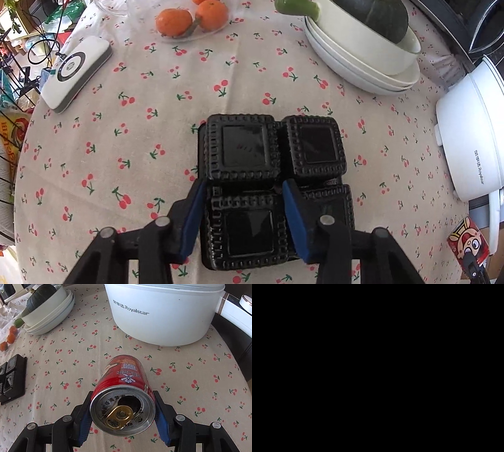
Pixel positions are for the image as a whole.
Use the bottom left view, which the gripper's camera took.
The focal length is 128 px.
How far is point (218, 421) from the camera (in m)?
0.131
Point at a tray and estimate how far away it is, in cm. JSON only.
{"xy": [19, 373], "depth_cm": 22.2}
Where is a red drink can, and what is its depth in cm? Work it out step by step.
Location: (123, 373)
Endpoints: (90, 410), (149, 385)
Size in the image = √((149 − 90)² + (410 − 385)²) = 64 px
True size ≈ 4.8 cm
Depth = focal length × true size ÷ size in the image = 128 × 4.8 ÷ 64 = 9.6 cm
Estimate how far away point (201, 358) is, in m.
0.192
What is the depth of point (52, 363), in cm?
22.9
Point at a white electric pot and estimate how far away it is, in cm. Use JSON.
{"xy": [165, 298], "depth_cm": 13.2}
